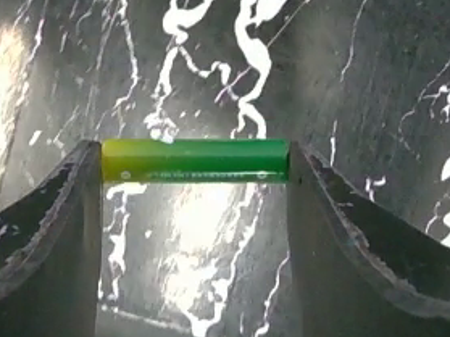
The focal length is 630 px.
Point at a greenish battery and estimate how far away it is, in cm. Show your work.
Pixel: (195, 158)
Edges: (195, 139), (195, 183)
Apparent size = 183 - 139 = 44 px
Physical size ~ 1.0 cm
Depth = focal length * physical size / apparent size = 630 * 1.0 / 44 = 14.3 cm
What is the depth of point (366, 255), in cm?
8.2
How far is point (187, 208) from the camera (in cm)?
36.9
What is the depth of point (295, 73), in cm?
35.7
